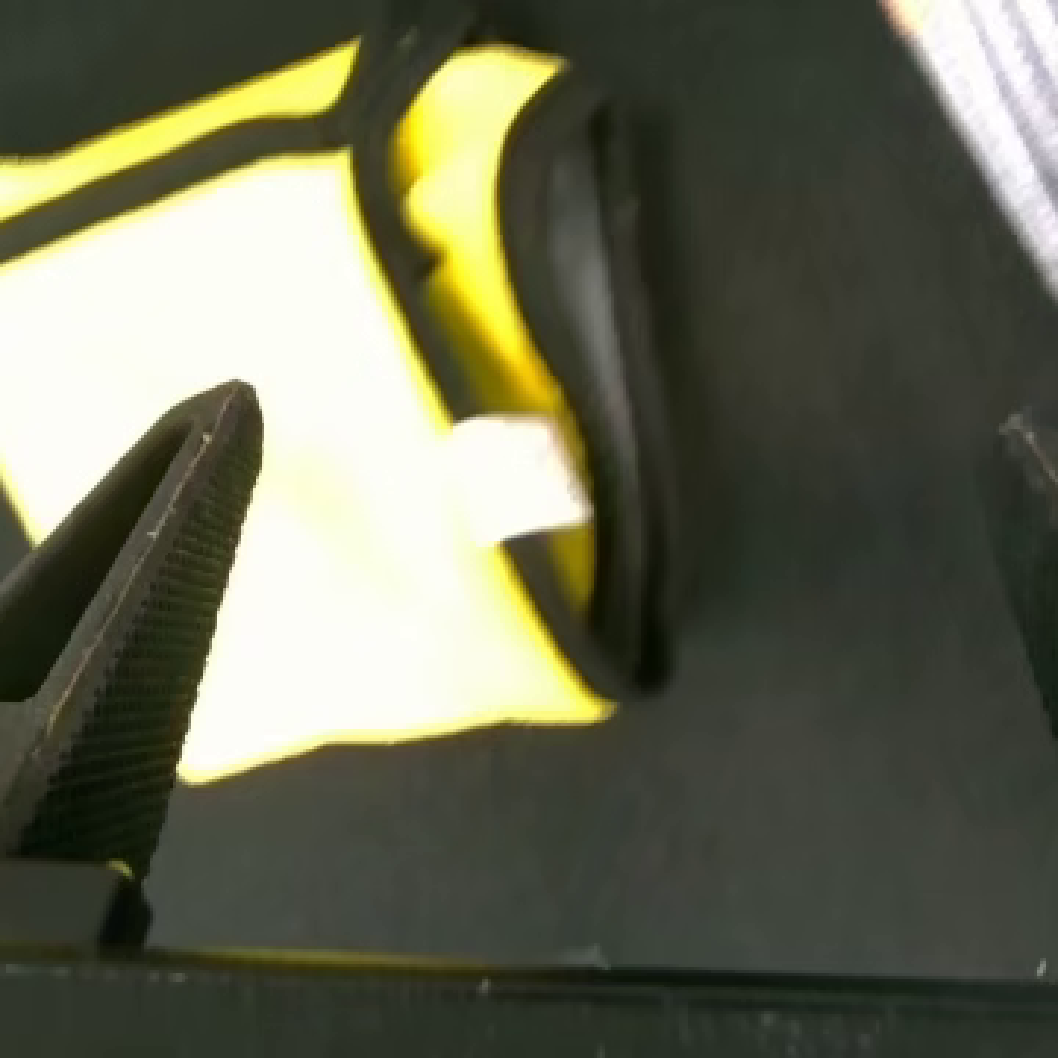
Operator: width of the white tag at pixel <509, 459>?
Robot: The white tag at pixel <509, 459>: about 0.025 meters.
